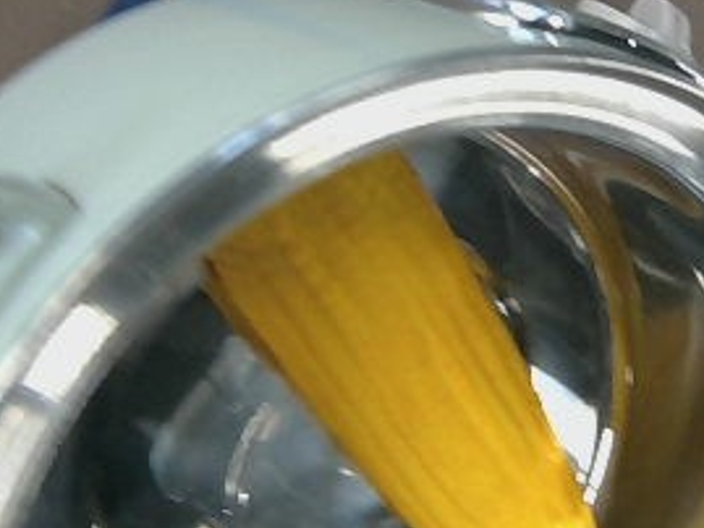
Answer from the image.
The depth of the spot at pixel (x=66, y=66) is 27.3 cm.
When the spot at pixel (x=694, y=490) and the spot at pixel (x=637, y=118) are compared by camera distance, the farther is the spot at pixel (x=694, y=490).
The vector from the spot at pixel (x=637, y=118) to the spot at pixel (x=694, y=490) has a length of 13.7 cm.
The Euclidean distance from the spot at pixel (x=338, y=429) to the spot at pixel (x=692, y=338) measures 10.5 cm.
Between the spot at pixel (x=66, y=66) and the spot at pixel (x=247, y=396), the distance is 10.1 cm.
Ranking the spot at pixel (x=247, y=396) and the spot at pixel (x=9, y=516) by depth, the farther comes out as the spot at pixel (x=247, y=396).
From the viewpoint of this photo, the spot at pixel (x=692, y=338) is 33.1 cm away.
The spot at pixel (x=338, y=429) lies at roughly 29.5 cm from the camera.
